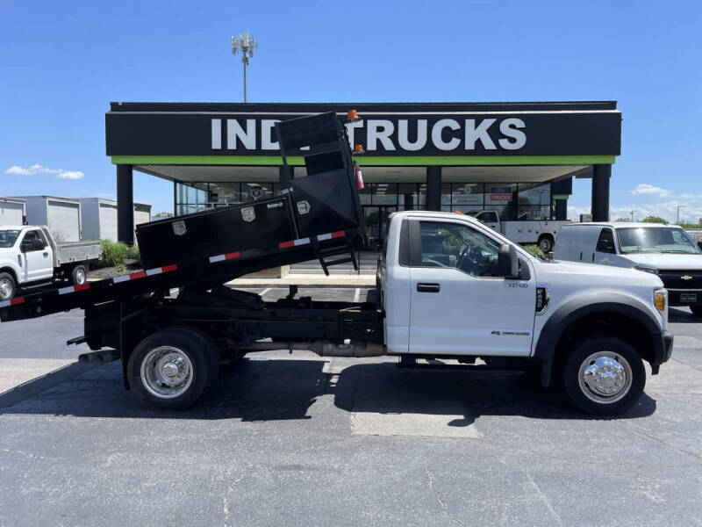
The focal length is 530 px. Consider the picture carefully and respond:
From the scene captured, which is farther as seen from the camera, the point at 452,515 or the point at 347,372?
the point at 347,372

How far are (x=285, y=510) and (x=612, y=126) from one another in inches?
817

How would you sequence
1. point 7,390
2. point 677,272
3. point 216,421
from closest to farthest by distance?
point 216,421 → point 7,390 → point 677,272

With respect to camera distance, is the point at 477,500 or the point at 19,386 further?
the point at 19,386

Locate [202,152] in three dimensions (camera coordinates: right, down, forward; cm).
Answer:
(-581, -434, 2067)

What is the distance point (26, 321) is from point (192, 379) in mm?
7495

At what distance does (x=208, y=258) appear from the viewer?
529cm

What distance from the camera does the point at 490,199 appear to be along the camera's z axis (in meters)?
29.4

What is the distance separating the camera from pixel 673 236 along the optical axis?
37.7ft

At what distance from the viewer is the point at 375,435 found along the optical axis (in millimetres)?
4777

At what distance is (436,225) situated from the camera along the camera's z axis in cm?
538

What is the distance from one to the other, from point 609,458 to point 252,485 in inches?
112

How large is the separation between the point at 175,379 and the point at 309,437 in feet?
5.27

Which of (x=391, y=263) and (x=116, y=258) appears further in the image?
(x=116, y=258)

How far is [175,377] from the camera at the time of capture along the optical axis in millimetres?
5359

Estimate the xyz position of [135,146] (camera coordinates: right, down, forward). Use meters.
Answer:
(-8.43, -4.58, 20.70)

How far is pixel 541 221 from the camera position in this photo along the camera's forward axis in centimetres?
2602

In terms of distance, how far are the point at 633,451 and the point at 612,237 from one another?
26.0 ft

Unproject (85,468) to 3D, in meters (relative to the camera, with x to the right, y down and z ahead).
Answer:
(-2.05, 1.58, 4.09)

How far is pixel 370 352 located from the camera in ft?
18.3

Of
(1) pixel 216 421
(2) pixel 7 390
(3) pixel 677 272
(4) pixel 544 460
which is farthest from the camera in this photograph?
(3) pixel 677 272

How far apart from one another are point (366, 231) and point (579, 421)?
2790mm

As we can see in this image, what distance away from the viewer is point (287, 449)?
4.45 m
